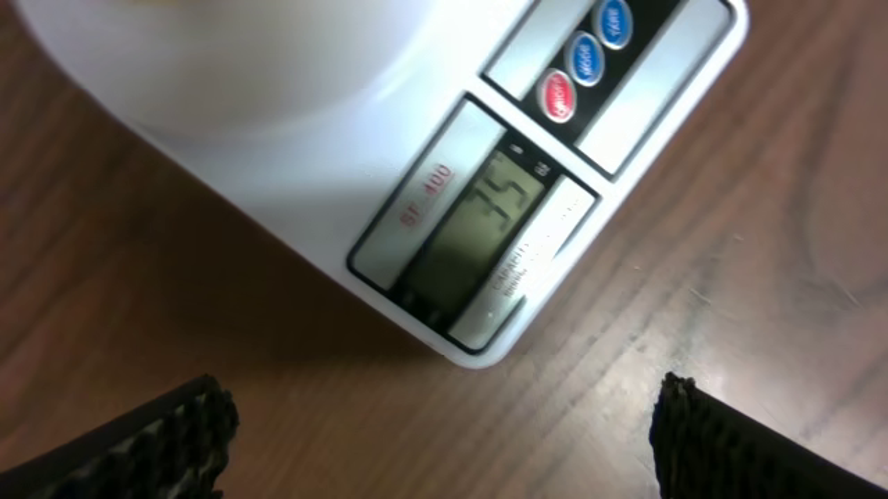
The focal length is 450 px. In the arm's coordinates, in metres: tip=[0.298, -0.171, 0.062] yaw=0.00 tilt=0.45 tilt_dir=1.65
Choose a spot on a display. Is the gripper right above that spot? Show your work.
Display: pixel (446, 275)
Spot straight below the gripper: (450, 352)
Gap right in the image ≈ -0.001 m
Gap up in the image ≈ 0.026 m
Image right, in the arm's axes = (cos(yaw), sin(yaw)) = (cos(0.00), sin(0.00)) = (1.000, 0.000)
Image up, in the arm's axes = (-sin(yaw), cos(yaw)) = (0.000, 1.000)
Move = gap right × image right + gap up × image up = -0.001 × (1.000, 0.000) + 0.026 × (0.000, 1.000) = (-0.001, 0.026) m
New position = tip + move = (0.298, -0.171) + (-0.001, 0.026) = (0.297, -0.145) m
Length of the move = √((-0.001)² + 0.026²) = 0.026 m
Lined up (within 0.02 m)? 0.026 ≥ 0.02, so no
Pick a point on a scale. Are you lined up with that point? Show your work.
Scale: pixel (433, 133)
Spot straight below the gripper: (450, 352)
Gap right in the image ≈ -0.005 m
Gap up in the image ≈ 0.070 m
Image right, in the arm's axes = (cos(yaw), sin(yaw)) = (cos(0.00), sin(0.00)) = (1.000, 0.000)
Image up, in the arm's axes = (-sin(yaw), cos(yaw)) = (0.000, 1.000)
Move = gap right × image right + gap up × image up = -0.005 × (1.000, 0.000) + 0.070 × (0.000, 1.000) = (-0.005, 0.070) m
New position = tip + move = (0.298, -0.171) + (-0.005, 0.070) = (0.293, -0.101) m
Length of the move = √((-0.005)² + 0.070²) = 0.070 m
Lined up (within 0.02 m)? 0.070 ≥ 0.02, so no
